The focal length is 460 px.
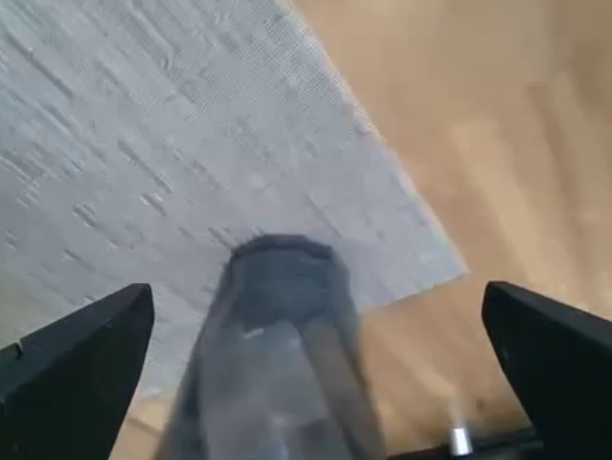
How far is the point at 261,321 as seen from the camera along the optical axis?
0.182m

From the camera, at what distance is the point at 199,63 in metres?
0.165

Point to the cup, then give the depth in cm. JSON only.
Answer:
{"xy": [277, 348], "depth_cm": 17.2}

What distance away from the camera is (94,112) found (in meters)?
0.180

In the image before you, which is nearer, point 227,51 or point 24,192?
point 227,51

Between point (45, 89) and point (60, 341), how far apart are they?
142 millimetres

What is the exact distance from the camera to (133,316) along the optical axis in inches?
3.59

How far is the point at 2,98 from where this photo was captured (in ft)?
0.577

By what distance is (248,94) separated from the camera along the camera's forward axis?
17.3 cm

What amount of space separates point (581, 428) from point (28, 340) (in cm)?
9.4

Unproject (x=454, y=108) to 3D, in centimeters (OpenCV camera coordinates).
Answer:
(5.7, -4.7, 17.6)

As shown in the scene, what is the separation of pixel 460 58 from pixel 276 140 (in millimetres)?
75

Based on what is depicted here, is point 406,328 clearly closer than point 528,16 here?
No

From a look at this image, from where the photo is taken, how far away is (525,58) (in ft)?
0.532

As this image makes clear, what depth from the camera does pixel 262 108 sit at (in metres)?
0.177

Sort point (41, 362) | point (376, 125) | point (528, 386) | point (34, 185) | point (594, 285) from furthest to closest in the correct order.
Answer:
point (594, 285) > point (34, 185) > point (376, 125) > point (528, 386) > point (41, 362)

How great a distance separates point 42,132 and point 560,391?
0.662ft

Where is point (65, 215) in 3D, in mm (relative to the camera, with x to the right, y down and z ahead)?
(-120, -7, 217)
